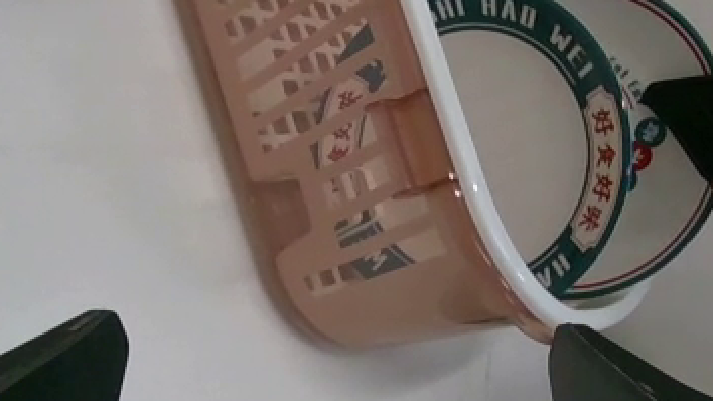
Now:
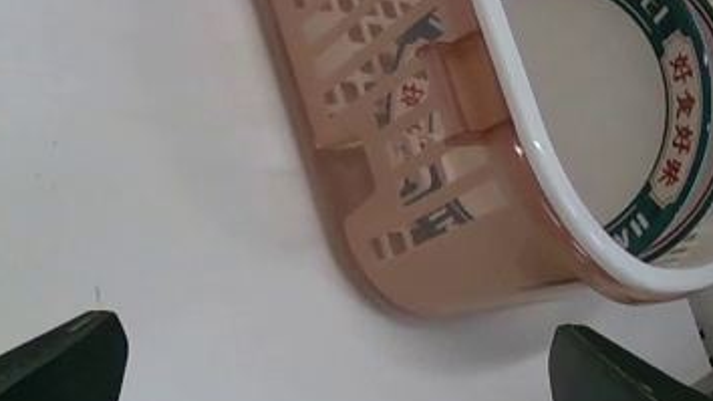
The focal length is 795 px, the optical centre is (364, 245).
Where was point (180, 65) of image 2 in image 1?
[113, 96]
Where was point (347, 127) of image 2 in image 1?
[282, 165]
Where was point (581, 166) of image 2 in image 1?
[505, 205]
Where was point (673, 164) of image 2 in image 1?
[594, 210]
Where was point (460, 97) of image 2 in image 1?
[406, 151]
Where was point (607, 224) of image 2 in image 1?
[530, 264]
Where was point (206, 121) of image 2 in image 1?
[140, 155]
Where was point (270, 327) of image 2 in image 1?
[207, 364]
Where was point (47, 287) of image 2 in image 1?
out of view
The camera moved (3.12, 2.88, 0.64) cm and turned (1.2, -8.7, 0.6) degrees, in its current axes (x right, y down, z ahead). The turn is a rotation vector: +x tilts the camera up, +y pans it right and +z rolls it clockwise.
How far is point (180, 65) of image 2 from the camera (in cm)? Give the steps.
In image 1: (113, 96)
Lens distortion: small
Corrected for the turn = (113, 96) rotated by (-1.2, 8.7, -0.6) degrees = (240, 120)
Disparity in x = 240 - 180 = 60 px
Pixels from centre = 240 - 364 = -124 px
Depth = (focal length · move right - pixels from centre · move ahead) / disparity = (795 · 3.12 - (-124) · 0.64) / 60 = (2480.4 - (-79.36)) / 60 = 2559.76 / 60 = 42.7 cm
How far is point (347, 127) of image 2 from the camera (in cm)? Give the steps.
In image 1: (282, 165)
Lens distortion: small
Corrected for the turn = (282, 165) rotated by (-1.2, 8.7, -0.6) degrees = (402, 182)
Disparity in x = 402 - 347 = 55 px
Pixels from centre = 402 - 364 = 38 px
Depth = (focal length · move right - pixels from centre · move ahead) / disparity = (795 · 3.12 - 38 · 0.64) / 55 = (2480.4 - 24.32) / 55 = 2456.08 / 55 = 44.7 cm
